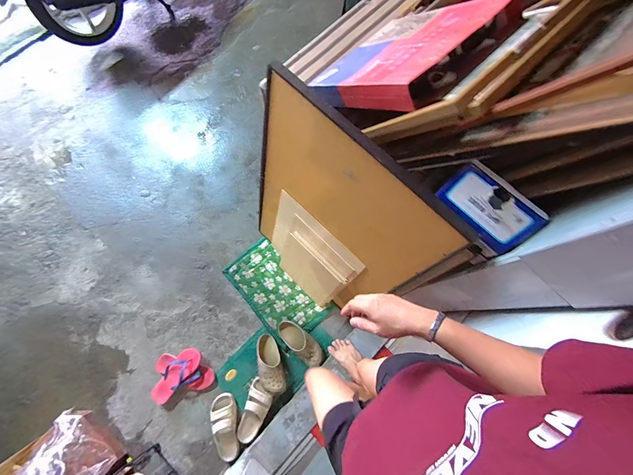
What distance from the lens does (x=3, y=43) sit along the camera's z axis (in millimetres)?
1901

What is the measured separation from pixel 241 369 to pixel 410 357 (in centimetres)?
89.9

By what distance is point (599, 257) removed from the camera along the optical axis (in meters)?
0.428

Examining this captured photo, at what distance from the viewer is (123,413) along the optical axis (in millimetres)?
1304

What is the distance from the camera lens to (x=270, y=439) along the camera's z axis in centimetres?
124.7

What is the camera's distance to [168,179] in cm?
162.2

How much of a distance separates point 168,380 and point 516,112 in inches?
59.48

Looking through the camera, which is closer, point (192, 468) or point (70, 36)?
point (192, 468)

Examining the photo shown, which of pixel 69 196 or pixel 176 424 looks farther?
pixel 69 196

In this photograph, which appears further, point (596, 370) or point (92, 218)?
point (92, 218)

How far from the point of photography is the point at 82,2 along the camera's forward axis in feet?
5.423

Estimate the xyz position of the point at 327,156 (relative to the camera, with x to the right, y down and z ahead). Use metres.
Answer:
(0.029, -0.212, 0.784)

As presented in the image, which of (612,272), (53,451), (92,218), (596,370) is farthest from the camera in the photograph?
(92,218)

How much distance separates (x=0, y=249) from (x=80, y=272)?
0.420 metres

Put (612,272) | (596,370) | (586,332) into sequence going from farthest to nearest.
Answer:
1. (586,332)
2. (612,272)
3. (596,370)

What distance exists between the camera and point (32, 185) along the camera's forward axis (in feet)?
5.245

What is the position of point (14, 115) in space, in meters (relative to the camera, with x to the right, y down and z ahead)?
(-1.767, -0.712, 1.765)

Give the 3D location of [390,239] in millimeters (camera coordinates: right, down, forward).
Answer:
(201, 7, 825)

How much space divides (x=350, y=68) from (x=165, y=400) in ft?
4.751

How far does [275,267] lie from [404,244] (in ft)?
2.701

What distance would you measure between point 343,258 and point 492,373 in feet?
2.230

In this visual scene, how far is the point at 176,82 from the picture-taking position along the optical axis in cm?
181.5

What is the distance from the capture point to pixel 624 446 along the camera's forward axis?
21.6 cm
